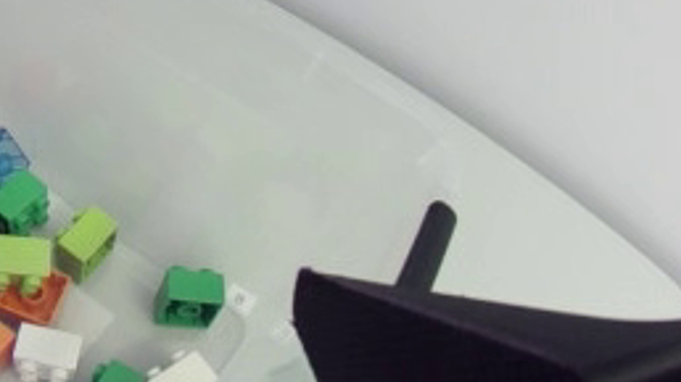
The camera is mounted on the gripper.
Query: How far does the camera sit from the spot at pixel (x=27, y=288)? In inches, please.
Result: 10.1 in.
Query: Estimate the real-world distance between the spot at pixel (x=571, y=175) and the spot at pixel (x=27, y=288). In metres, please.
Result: 0.475 m.
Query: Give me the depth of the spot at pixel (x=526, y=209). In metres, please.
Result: 0.505 m.
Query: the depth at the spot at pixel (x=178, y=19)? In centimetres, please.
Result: 23.7 cm.
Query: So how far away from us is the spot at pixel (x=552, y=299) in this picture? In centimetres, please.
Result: 46.2 cm.
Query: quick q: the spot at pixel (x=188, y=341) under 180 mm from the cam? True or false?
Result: False.
